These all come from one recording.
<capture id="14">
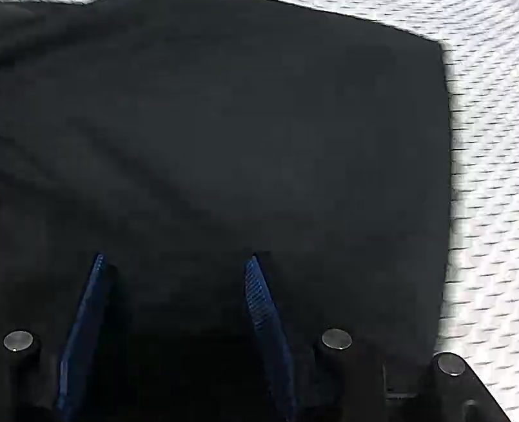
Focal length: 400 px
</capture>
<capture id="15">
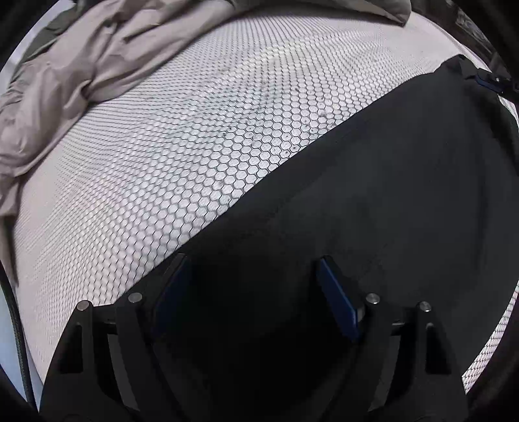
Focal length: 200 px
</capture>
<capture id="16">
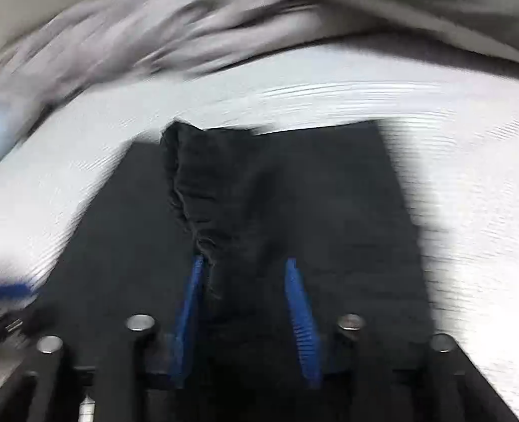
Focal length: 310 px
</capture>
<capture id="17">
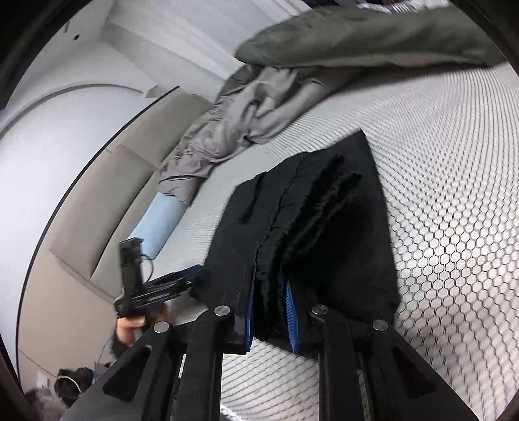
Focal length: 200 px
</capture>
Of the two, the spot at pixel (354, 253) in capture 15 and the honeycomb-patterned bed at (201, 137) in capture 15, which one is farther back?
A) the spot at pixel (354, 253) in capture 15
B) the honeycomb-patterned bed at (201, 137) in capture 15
B
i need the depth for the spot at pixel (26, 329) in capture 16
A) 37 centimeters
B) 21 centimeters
B
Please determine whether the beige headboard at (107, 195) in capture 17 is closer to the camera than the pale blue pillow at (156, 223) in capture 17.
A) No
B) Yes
A
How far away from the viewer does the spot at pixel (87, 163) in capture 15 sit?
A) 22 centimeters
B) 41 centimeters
A
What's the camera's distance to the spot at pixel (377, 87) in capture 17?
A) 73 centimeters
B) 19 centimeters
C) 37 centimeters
C
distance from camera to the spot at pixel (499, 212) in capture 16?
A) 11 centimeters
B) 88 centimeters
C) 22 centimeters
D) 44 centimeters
C
